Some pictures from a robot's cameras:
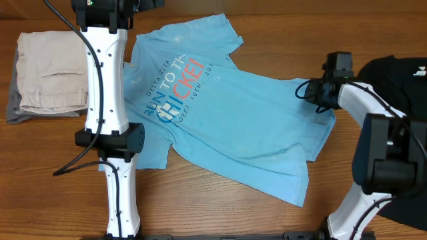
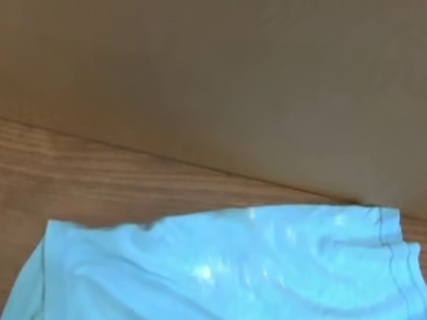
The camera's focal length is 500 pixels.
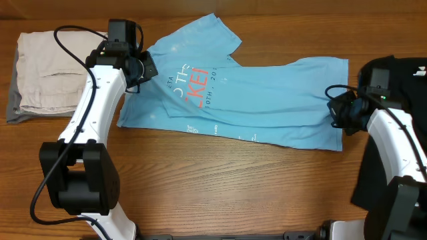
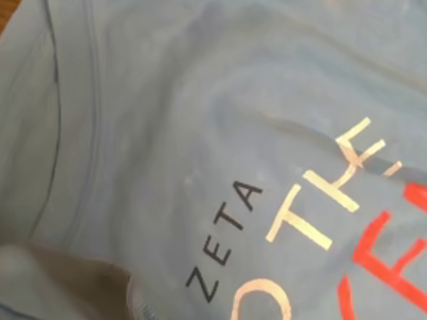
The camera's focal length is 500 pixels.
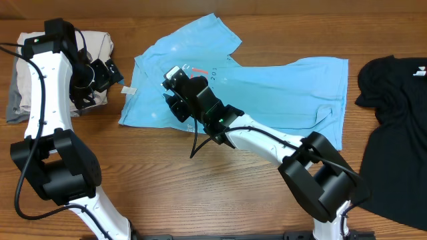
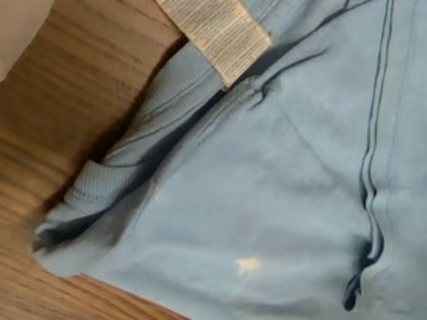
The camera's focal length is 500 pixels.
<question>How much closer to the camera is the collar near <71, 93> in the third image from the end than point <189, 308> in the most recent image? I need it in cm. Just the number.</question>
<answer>4.2</answer>
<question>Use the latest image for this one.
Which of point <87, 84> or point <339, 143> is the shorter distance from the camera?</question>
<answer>point <87, 84></answer>
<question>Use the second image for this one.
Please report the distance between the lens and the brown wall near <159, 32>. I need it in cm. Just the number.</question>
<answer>28.8</answer>
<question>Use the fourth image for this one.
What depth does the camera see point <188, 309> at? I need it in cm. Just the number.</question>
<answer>22.0</answer>
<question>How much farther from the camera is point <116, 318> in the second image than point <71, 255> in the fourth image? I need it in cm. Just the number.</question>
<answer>17.6</answer>
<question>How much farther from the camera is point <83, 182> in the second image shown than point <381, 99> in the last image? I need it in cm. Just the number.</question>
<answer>19.4</answer>
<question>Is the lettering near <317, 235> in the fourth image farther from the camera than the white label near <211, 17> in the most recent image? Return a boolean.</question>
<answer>True</answer>
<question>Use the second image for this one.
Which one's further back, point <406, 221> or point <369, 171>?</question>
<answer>point <406, 221></answer>
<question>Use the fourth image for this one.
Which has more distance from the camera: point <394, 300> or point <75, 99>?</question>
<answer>point <394, 300></answer>
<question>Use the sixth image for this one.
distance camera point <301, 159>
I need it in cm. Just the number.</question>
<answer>23.8</answer>
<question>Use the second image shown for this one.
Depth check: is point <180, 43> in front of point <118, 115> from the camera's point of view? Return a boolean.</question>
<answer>True</answer>
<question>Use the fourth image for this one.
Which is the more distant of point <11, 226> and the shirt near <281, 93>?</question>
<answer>shirt near <281, 93></answer>
